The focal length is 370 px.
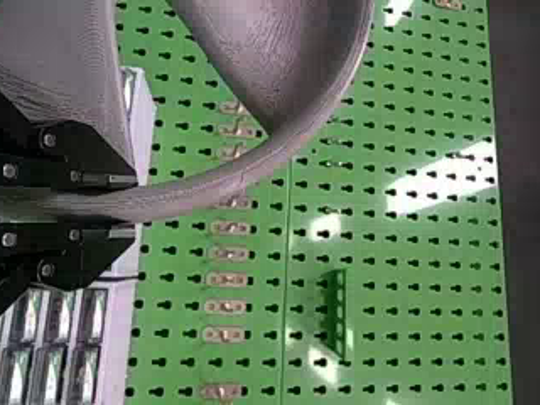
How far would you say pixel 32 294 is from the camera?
0.50 meters

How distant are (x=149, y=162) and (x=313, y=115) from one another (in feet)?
1.96

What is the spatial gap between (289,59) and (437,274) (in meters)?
0.71

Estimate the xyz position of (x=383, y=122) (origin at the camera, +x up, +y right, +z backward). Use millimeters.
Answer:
(179, 255, -808)

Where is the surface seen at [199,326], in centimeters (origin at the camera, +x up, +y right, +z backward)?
(-22.9, -12.8, -67.2)

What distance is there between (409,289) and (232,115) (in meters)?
0.52

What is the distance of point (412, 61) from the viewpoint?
0.85m

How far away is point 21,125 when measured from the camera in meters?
0.11

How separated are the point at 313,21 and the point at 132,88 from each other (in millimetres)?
462

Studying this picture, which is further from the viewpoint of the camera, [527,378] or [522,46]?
[522,46]

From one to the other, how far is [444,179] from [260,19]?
74.0cm

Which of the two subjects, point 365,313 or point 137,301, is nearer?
point 137,301

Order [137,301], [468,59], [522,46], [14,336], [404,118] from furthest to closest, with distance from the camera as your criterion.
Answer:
[522,46] → [468,59] → [404,118] → [137,301] → [14,336]

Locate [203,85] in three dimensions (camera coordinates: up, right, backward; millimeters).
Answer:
(243, -137, -761)

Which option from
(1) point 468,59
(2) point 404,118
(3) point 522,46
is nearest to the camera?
(2) point 404,118

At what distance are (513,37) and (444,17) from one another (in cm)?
25.7

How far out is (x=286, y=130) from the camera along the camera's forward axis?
6.47 inches

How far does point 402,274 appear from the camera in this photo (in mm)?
750

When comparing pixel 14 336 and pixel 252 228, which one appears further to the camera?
pixel 252 228

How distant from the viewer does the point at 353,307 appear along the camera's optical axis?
2.140 ft

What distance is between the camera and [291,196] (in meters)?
0.74

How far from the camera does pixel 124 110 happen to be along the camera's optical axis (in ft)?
0.53

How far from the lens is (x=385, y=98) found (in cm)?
82.0
